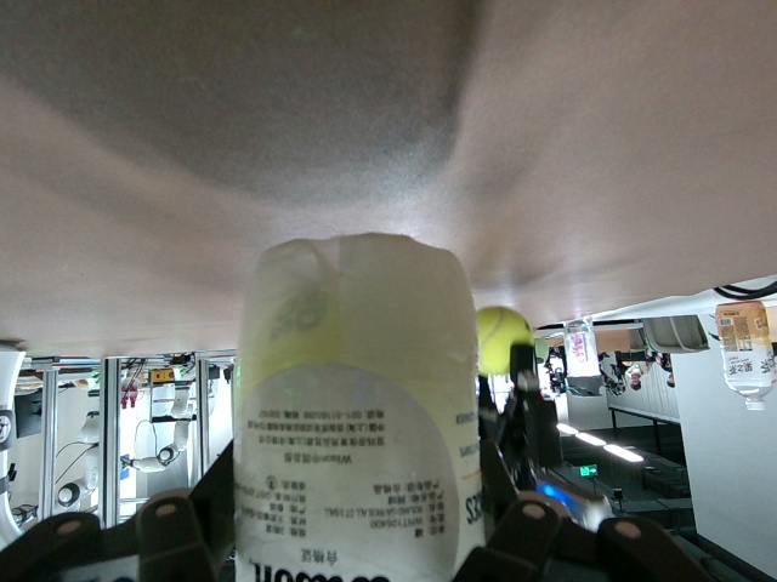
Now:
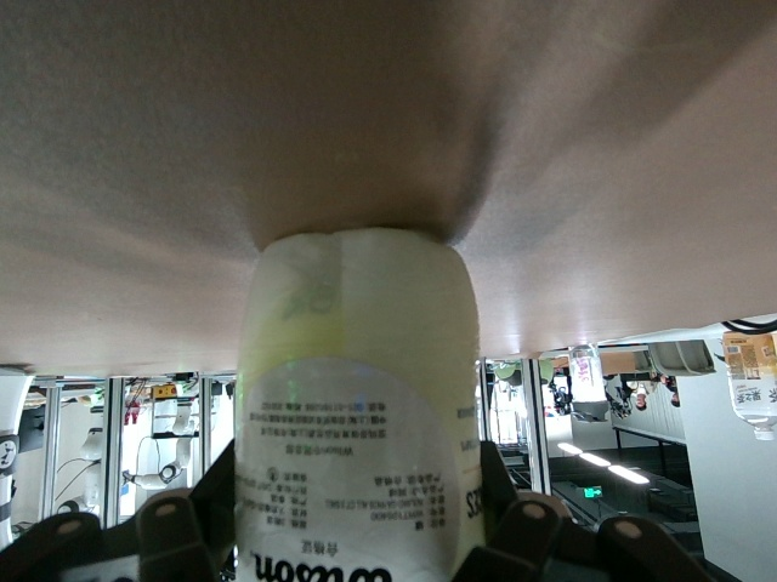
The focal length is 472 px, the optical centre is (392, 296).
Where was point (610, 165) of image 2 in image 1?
[586, 51]
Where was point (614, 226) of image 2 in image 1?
[597, 144]
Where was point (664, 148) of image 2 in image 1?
[642, 26]
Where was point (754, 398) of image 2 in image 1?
[746, 369]
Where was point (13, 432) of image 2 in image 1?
[8, 407]
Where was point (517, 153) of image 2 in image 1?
[487, 31]
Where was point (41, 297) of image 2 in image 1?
[16, 242]
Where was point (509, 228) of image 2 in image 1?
[488, 146]
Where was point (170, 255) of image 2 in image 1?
[141, 180]
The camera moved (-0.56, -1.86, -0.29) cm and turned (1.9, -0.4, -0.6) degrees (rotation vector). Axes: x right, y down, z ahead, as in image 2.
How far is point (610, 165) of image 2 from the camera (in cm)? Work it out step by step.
Same point in image 1: (586, 51)
Lens distortion: small
Corrected for the turn = (586, 51) rotated by (-1.9, 0.4, 0.6) degrees = (589, 72)
Disparity in y = 72 - 165 = -93 px
Pixels from centre = 72 - 296 = -224 px
Depth = (focal length × move down - pixels from centre × move ahead) / disparity = (472 × (-1.86) - (-224) × (-0.29)) / (-93) = (-877.92 - 64.96) / (-93) = -942.88 / (-93) = 10.1 cm
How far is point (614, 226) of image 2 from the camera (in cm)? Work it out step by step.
Same point in image 1: (597, 144)
Lens distortion: small
Corrected for the turn = (597, 144) rotated by (-1.9, 0.4, 0.6) degrees = (600, 163)
Disparity in y = 163 - 226 = -63 px
Pixels from centre = 163 - 296 = -133 px
Depth = (focal length × move down - pixels from centre × move ahead) / disparity = (472 × (-1.86) - (-133) × (-0.29)) / (-63) = (-877.92 - 38.57) / (-63) = -916.49 / (-63) = 14.5 cm
